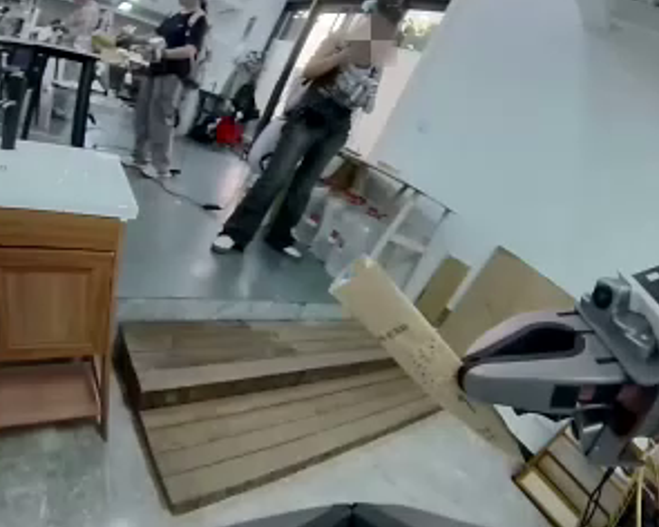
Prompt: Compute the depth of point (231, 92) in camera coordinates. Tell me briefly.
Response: Looks like 4.40 m.

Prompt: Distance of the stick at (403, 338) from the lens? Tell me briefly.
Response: Close to 0.19 m.

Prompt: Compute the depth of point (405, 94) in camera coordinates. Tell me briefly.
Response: Approximately 2.74 m.

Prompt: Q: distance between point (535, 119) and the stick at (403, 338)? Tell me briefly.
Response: Estimated: 2.43 m.

